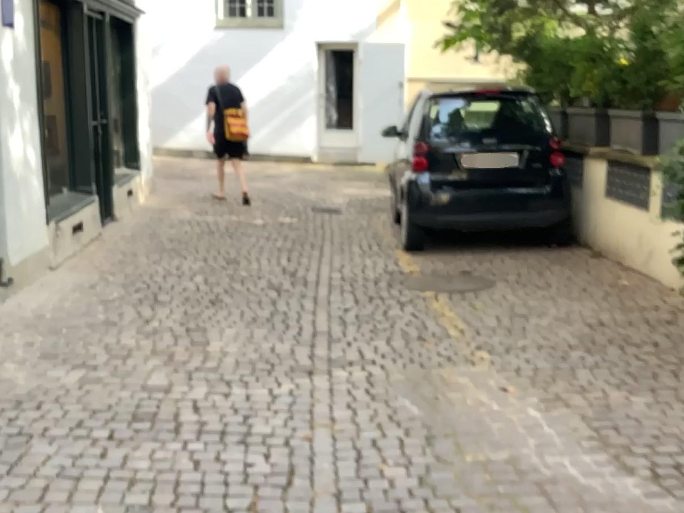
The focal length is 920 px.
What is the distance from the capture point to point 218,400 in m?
4.36

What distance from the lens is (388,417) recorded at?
4.15 metres

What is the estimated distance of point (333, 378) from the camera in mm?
4714

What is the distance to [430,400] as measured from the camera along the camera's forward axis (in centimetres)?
437

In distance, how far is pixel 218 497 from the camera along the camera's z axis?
329cm

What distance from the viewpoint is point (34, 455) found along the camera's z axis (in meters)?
3.60

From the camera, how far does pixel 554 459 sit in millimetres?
3612

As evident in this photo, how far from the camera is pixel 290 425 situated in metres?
4.05
